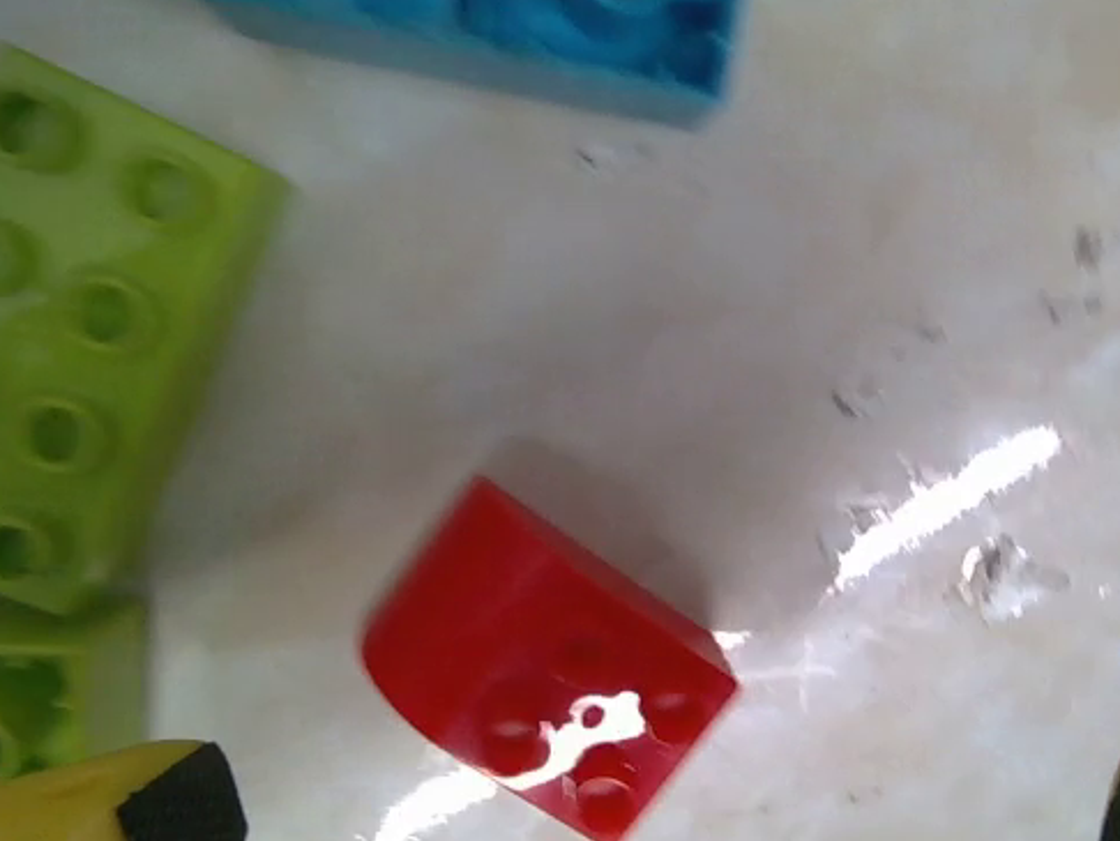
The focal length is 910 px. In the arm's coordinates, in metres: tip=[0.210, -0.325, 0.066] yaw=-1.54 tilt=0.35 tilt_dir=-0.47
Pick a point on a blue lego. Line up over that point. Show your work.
Blue lego: pixel (600, 5)
Going straight down, the gripper lands at: (625, 673)
Gap right in the picture ≈ -0.003 m
Gap up in the picture ≈ 0.086 m
Picture right, in the arm's axes = (cos(yaw), sin(yaw)) = (cos(-1.54), sin(-1.54)) = (0.031, -1.000)
Picture up, in the arm's axes = (-sin(yaw), cos(yaw)) = (1.000, 0.031)
Move = gap right × picture right + gap up × picture up = -0.003 × (0.031, -1.000) + 0.086 × (1.000, 0.031) = (0.086, 0.006) m
New position = tip + move = (0.210, -0.325) + (0.086, 0.006) = (0.296, -0.319) m
Distance to move = √(0.086² + 0.006²) = 0.086 m
Lined up already (within 0.02 m)? 0.086 ≥ 0.02, so no
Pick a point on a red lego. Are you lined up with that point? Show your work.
Red lego: pixel (524, 655)
Going straight down, the gripper lands at: (625, 673)
Gap right in the picture ≈ -0.014 m
Gap up in the picture ≈ 0.002 m
Picture right, in the arm's axes = (cos(yaw), sin(yaw)) = (cos(-1.54), sin(-1.54)) = (0.031, -1.000)
Picture up, in the arm's axes = (-sin(yaw), cos(yaw)) = (1.000, 0.031)
Move = gap right × picture right + gap up × picture up = -0.014 × (0.031, -1.000) + 0.002 × (1.000, 0.031) = (0.002, 0.014) m
New position = tip + move = (0.210, -0.325) + (0.002, 0.014) = (0.212, -0.311) m
Distance to move = √(0.002² + 0.014²) = 0.014 m
Lined up (within 0.02 m)? 0.014 < 0.02, so yes
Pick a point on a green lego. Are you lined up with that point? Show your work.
Green lego: pixel (104, 233)
Going straight down, the gripper lands at: (625, 673)
Gap right in the picture ≈ -0.063 m
Gap up in the picture ≈ 0.058 m
Picture right, in the arm's axes = (cos(yaw), sin(yaw)) = (cos(-1.54), sin(-1.54)) = (0.031, -1.000)
Picture up, in the arm's axes = (-sin(yaw), cos(yaw)) = (1.000, 0.031)
Move = gap right × picture right + gap up × picture up = -0.063 × (0.031, -1.000) + 0.058 × (1.000, 0.031) = (0.056, 0.065) m
New position = tip + move = (0.210, -0.325) + (0.056, 0.065) = (0.266, -0.260) m
Distance to move = √(0.056² + 0.065²) = 0.086 m
Lined up (within 0.02 m)? 0.086 ≥ 0.02, so no
